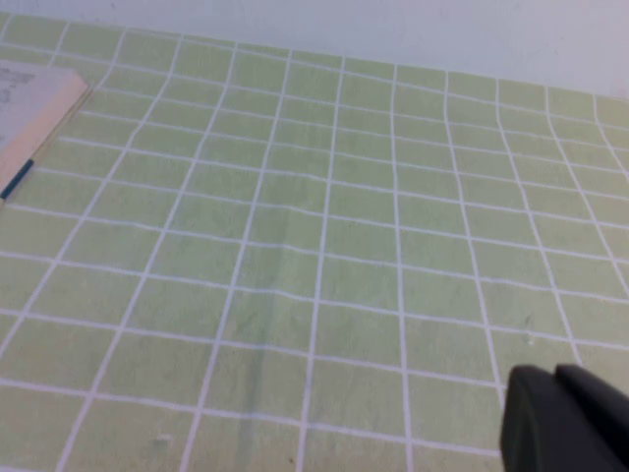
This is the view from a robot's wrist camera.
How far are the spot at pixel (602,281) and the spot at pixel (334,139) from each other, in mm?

roughly 214 mm

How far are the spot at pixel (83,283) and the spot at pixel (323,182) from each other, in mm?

roughly 176 mm

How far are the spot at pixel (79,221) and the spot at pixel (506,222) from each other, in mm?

roughly 276 mm

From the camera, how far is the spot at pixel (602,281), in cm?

That's 37.6 cm.

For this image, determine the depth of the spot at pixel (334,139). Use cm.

Maybe 46.3 cm.

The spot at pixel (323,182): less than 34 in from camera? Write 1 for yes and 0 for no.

1

